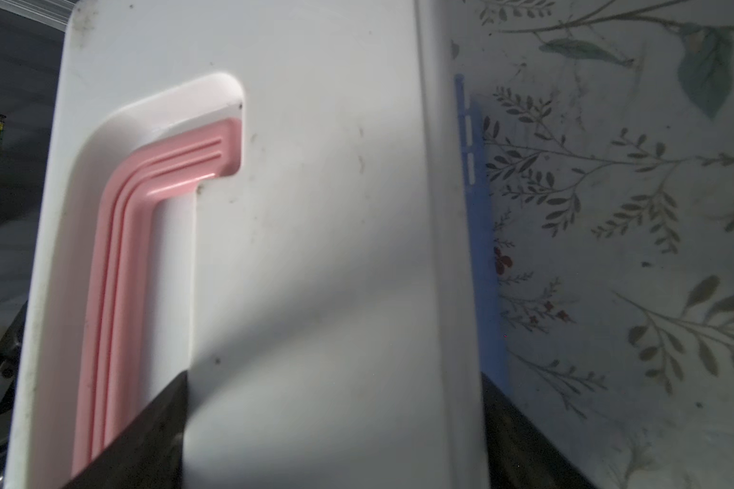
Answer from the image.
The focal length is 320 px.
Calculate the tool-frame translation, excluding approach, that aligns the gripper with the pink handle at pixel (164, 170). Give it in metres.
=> You'd move 0.052m left and 0.052m up.
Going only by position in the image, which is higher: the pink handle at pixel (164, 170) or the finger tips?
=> In the image, the pink handle at pixel (164, 170) appears higher than the finger tips.
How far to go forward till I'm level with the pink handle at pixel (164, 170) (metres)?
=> 0.035m forward.
